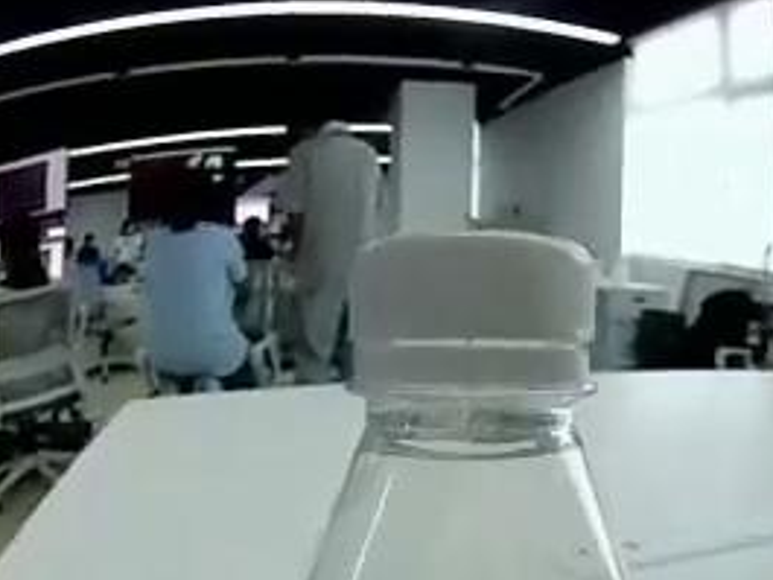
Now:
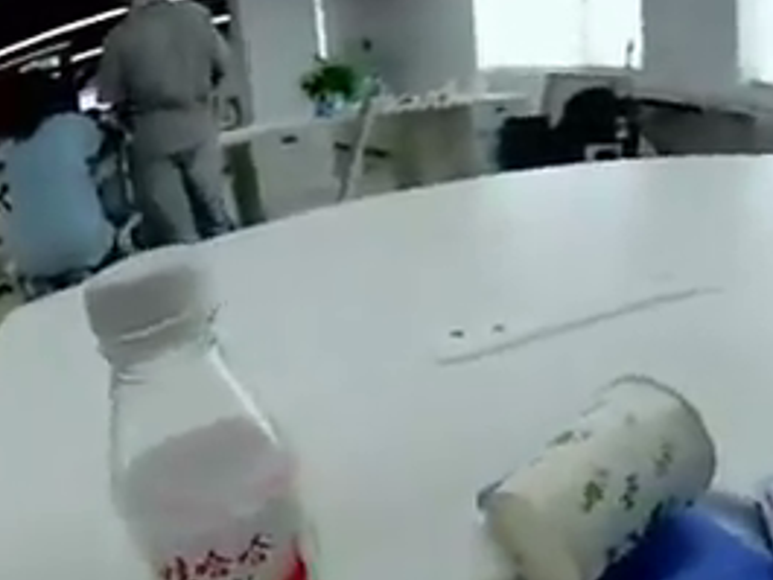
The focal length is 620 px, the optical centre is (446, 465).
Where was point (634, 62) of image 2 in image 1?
[771, 265]
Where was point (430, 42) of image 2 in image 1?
[577, 218]
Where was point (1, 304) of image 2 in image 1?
[124, 383]
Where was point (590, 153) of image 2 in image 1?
[721, 356]
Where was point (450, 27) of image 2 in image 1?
[598, 207]
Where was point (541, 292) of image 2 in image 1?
[675, 510]
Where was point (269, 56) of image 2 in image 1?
[423, 206]
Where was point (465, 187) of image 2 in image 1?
[602, 380]
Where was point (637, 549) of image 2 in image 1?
out of view
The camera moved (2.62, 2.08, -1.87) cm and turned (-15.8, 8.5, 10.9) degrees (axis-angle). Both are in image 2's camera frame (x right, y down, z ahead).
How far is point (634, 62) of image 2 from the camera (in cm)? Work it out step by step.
Same point in image 1: (771, 265)
Lens distortion: too large to triangulate
Estimated depth ≈ 266.9 cm
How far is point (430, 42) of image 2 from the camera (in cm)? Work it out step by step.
Same point in image 1: (577, 218)
Lens distortion: too large to triangulate
Estimated depth ≈ 417.1 cm
